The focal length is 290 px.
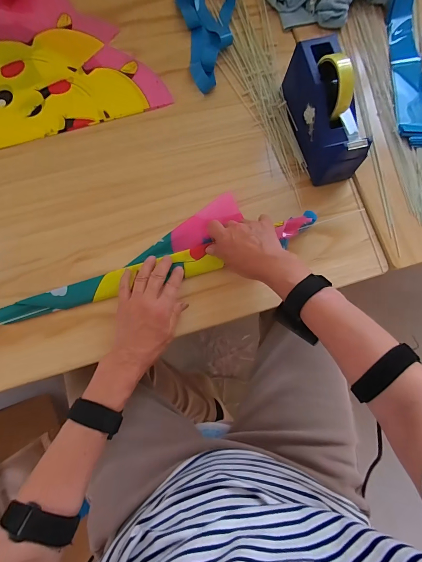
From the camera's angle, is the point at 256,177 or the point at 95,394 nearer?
the point at 95,394

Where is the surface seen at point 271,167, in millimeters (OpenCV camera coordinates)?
(109, -204, 527)

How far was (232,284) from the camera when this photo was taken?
1.555 ft

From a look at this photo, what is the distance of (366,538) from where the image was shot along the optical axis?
0.22m

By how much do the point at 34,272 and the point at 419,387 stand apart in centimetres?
53.4

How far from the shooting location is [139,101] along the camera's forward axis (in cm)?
53.2

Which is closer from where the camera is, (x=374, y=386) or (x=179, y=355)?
(x=374, y=386)

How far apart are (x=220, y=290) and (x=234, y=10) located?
0.54m

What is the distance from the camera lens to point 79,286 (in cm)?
47.0

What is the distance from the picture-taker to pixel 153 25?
56.3cm

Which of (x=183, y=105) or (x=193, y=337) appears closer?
(x=183, y=105)

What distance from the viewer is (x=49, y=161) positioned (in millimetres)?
515

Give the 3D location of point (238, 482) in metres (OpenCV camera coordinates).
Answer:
(0.031, 0.231, 0.337)

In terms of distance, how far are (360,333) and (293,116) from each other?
0.40 meters

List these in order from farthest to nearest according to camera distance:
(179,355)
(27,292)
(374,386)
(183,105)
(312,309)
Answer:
(179,355) → (183,105) → (27,292) → (312,309) → (374,386)

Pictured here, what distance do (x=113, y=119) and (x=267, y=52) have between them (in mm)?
314

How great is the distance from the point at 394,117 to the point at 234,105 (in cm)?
28.9

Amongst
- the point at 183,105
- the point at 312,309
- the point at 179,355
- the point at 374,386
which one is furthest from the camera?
the point at 179,355

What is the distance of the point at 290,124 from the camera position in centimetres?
52.0

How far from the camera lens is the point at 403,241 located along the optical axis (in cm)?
49.3

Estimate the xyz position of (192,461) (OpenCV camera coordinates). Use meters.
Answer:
(-0.025, 0.246, 0.400)

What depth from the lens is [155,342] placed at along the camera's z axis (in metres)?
0.39

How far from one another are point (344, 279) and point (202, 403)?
0.46m
